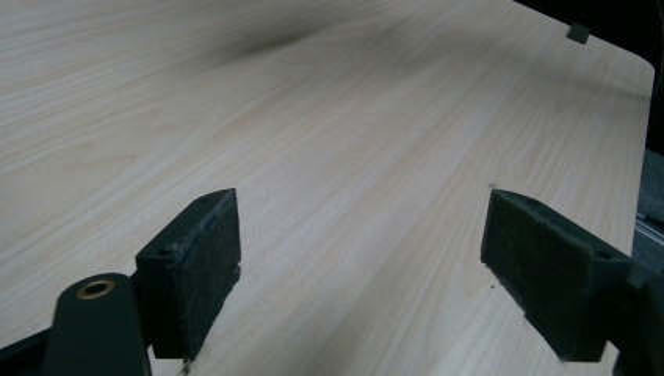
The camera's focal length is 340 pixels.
| pixel x=580, y=47 depth estimate | 360 millimeters |
| pixel x=503, y=49 depth estimate | 324 millimeters |
| pixel x=442, y=138 z distance from camera | 225 millimeters |
| farther from lens, pixel x=453, y=202 or pixel x=614, y=180 | Pixel x=614, y=180 |
| distance from pixel x=381, y=278 to pixel x=614, y=180 | 191 millimeters |
| pixel x=381, y=278 distance to camera | 156 millimeters |
| pixel x=453, y=202 → pixel x=431, y=249 length | 36 millimeters |
| depth at pixel x=431, y=249 | 170 millimeters |
